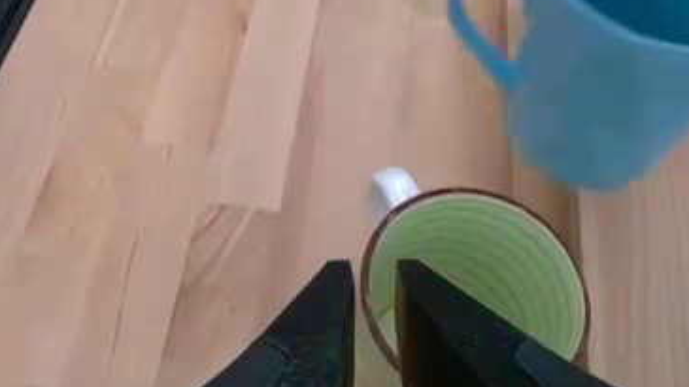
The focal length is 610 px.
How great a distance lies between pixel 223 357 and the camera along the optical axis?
31.5cm

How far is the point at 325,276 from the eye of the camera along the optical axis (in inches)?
3.82

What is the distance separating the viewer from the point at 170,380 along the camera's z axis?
1.006 feet

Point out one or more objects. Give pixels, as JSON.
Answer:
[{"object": "green mug", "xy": [467, 278]}]

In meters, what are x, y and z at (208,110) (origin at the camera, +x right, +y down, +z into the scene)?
(-0.087, -0.053, 0.387)

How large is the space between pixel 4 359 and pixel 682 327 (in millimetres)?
335

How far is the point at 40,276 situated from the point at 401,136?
226 mm

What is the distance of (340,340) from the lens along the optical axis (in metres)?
0.075

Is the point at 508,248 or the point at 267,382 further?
the point at 508,248

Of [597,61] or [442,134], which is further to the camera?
[442,134]

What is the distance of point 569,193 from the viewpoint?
34.2cm

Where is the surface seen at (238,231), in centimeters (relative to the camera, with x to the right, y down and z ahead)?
(-6.1, 2.2, 35.0)

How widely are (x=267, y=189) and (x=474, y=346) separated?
298 millimetres

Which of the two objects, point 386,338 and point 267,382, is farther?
point 386,338

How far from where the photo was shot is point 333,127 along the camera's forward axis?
0.391 m

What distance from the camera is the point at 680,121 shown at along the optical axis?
238mm

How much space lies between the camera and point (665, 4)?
0.261m

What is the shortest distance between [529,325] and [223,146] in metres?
0.207
